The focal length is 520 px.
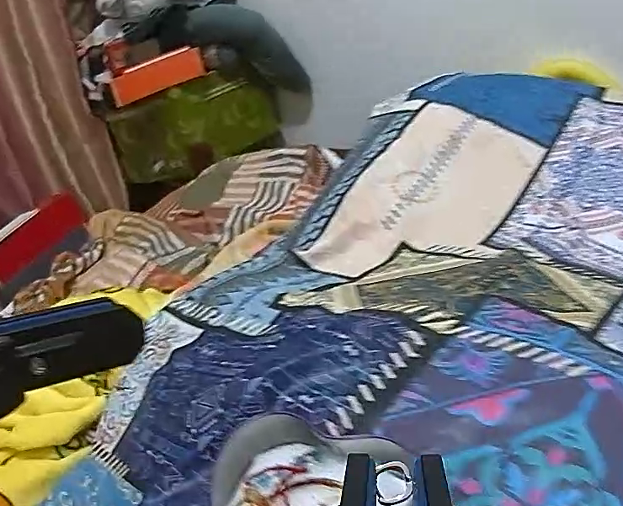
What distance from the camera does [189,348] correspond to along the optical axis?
41.2 centimetres

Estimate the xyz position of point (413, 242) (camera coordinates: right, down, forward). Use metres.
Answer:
(0.104, -0.011, 0.528)

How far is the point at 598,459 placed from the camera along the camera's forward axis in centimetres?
20.0

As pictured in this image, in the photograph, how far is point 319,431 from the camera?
26.5cm

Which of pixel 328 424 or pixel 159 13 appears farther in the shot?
pixel 159 13

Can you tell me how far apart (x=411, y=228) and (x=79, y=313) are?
1.423ft

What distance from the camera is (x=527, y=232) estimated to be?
0.504m

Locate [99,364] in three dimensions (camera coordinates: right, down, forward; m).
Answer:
(-0.062, 0.030, 0.139)

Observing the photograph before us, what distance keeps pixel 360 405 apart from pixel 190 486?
0.105 m

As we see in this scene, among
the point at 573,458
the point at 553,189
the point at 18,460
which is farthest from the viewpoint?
the point at 553,189

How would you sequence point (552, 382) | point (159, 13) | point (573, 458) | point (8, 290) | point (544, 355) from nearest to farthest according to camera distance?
1. point (573, 458)
2. point (552, 382)
3. point (544, 355)
4. point (8, 290)
5. point (159, 13)

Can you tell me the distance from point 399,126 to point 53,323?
0.564 meters

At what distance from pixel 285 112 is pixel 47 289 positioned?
1221mm

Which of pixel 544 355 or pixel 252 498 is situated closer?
pixel 252 498

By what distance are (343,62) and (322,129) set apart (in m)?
0.274

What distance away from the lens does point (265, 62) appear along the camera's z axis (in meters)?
1.609

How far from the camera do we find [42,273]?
102.8 centimetres

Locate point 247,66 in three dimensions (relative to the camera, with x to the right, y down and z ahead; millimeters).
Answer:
(-219, -614, 1633)

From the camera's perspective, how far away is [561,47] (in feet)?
3.877

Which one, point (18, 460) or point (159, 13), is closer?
point (18, 460)

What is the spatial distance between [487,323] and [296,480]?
6.13 inches

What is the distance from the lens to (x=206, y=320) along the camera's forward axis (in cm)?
44.1

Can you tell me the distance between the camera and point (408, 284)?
442 mm
